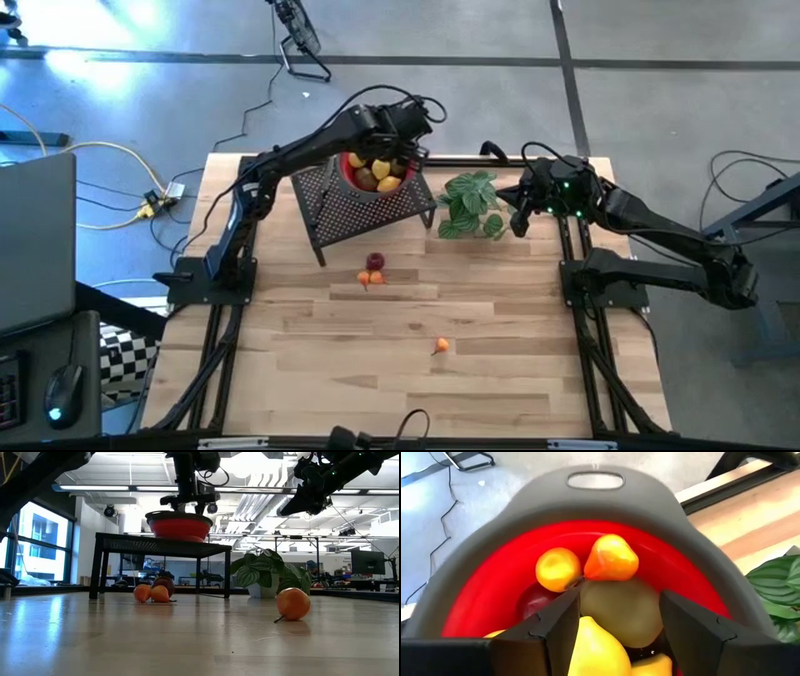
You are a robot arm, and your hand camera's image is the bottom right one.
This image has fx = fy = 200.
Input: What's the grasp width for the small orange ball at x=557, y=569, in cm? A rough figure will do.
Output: Approx. 3 cm
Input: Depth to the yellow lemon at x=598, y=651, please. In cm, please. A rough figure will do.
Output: Approx. 12 cm
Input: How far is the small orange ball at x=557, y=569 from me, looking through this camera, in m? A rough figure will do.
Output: Approx. 0.13 m
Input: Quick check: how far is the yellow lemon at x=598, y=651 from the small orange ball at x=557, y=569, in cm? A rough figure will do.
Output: Approx. 6 cm
